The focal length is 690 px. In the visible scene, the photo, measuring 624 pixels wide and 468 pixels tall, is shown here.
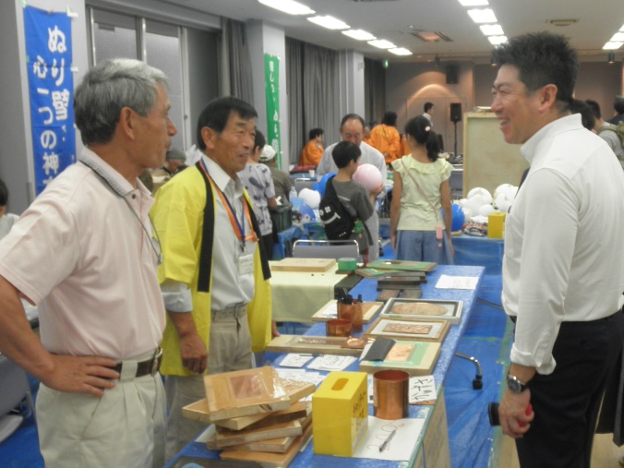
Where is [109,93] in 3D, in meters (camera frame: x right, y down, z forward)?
(-0.47, -0.33, 1.63)

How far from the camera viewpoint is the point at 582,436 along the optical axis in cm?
185

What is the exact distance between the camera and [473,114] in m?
6.31

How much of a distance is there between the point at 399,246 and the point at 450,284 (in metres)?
1.54

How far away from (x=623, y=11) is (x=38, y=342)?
33.0 ft

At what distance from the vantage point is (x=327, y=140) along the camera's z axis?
14.1 m

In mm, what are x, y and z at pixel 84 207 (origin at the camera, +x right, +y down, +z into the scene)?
(-498, -58, 1538)

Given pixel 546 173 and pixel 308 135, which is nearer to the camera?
pixel 546 173

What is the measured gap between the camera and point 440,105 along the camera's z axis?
62.2 feet

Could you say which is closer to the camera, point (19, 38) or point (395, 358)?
point (395, 358)

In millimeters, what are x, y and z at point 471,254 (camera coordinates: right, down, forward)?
(1259, 160, 5353)

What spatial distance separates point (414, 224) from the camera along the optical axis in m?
4.79

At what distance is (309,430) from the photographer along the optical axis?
1.77 m

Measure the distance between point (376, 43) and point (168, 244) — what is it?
12050 millimetres

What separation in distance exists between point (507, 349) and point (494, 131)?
8.39ft

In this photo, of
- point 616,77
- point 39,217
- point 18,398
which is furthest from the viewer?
point 616,77

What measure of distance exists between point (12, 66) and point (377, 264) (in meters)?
3.55

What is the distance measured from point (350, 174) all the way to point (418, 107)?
14970mm

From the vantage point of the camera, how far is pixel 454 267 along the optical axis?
384cm

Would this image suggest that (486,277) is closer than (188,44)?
Yes

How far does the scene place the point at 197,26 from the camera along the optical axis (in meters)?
9.29

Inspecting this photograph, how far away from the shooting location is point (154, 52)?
339 inches

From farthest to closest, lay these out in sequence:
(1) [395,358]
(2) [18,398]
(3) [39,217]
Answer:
(2) [18,398] → (1) [395,358] → (3) [39,217]
